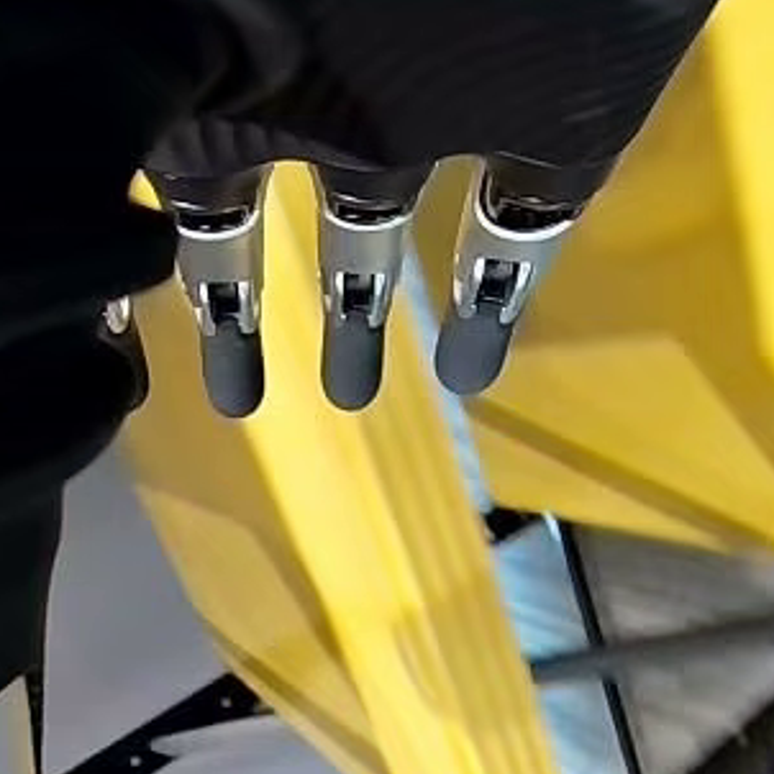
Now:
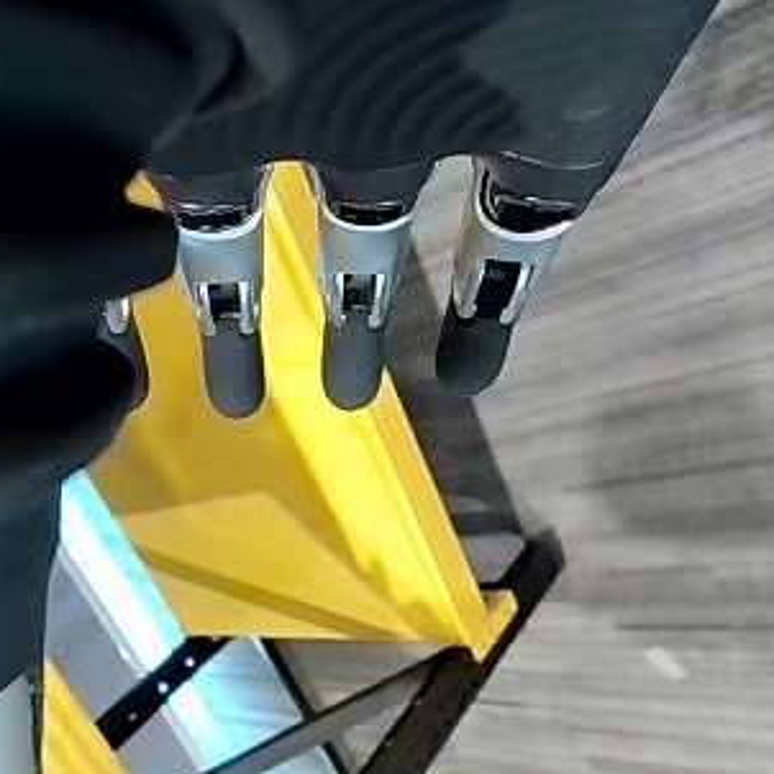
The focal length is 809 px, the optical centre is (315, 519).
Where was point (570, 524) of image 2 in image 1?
out of view
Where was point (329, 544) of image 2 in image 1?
[748, 421]
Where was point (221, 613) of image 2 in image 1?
[553, 487]
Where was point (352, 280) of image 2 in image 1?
on the gripper
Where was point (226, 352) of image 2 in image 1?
on the gripper
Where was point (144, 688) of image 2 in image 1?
hidden
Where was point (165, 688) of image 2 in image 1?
hidden
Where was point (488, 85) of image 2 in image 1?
on the gripper
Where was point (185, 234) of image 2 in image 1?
on the gripper
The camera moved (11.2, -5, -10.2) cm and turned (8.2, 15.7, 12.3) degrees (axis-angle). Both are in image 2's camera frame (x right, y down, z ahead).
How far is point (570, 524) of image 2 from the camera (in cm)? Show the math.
In image 1: out of view, so can't triangulate
Depth ≈ 79.3 cm
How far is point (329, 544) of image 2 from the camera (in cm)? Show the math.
In image 1: (748, 421)
Lens distortion: small
Corrected for the turn = (748, 421) rotated by (-8.2, -15.7, -12.3) degrees = (476, 483)
Parallax in x = 476 − 329 = 147 px
Pixels from centre = 476 − 315 = 161 px
Depth = (focal length × move right − pixels from centre × move ahead) ÷ parallax = (809 × 11.2 − 161 × (-10.2)) ÷ 147 = (9060.8 − (-1642.2)) ÷ 147 = 10703 ÷ 147 = 72.8 cm
